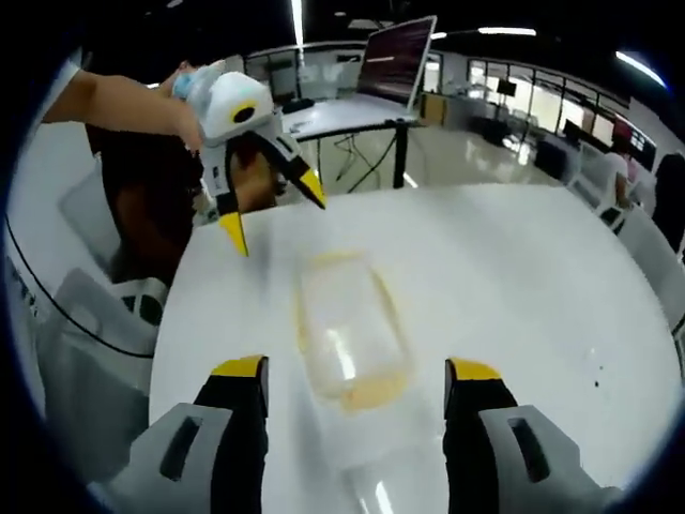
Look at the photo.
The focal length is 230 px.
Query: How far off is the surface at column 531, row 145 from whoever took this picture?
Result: 124.3 inches
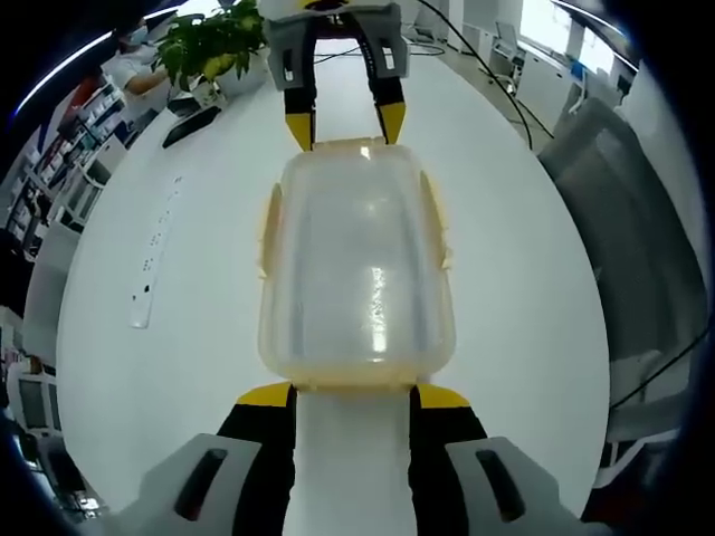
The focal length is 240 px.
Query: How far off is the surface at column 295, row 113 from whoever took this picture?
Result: 5.8 inches
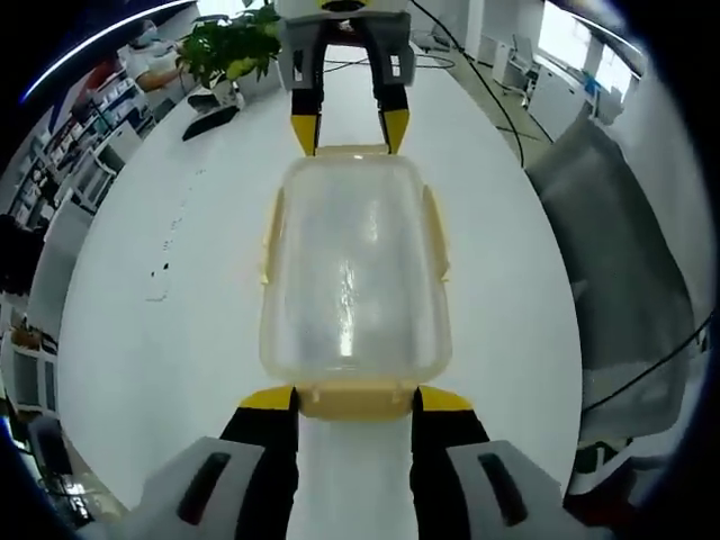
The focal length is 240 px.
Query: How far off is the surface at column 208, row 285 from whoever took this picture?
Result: 10.2 inches
